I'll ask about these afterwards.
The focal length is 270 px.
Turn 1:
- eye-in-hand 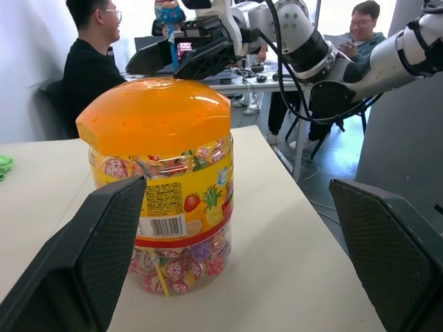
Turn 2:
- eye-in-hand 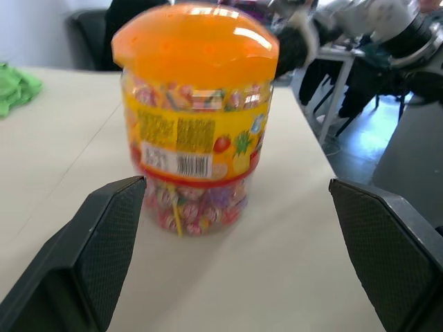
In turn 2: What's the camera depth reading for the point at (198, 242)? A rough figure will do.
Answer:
About 0.30 m.
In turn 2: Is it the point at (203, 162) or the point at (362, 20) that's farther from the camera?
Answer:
The point at (362, 20), I'd say.
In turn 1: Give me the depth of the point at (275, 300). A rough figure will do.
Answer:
It's about 0.29 m away.
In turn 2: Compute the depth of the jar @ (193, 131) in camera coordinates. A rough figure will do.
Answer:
0.21 m.
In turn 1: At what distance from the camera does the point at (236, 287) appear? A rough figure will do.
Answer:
I'd say 0.30 m.
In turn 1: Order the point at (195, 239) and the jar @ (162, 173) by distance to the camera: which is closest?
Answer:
Pretty sure it's the jar @ (162, 173).
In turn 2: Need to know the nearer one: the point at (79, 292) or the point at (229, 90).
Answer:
The nearer one is the point at (79, 292).
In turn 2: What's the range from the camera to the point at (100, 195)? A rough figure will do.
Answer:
0.07 m.
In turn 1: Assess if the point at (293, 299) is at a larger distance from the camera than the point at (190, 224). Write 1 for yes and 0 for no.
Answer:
1
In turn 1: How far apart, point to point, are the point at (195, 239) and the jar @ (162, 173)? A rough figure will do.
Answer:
~0.08 m
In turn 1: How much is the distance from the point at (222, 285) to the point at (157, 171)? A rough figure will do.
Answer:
The distance is about 0.17 m.
